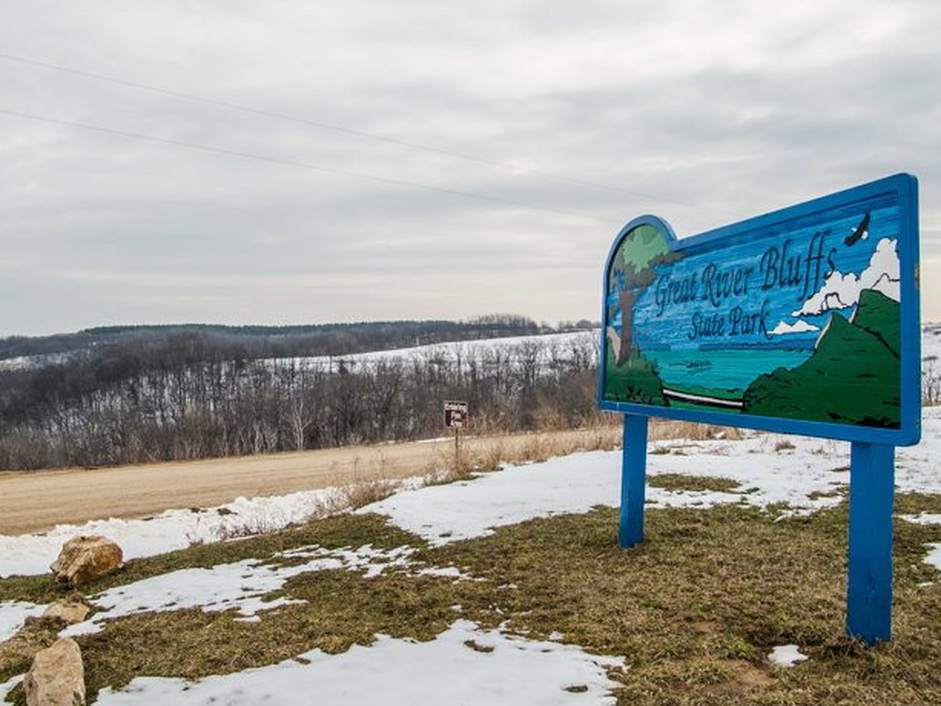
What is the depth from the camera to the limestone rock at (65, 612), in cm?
495.7
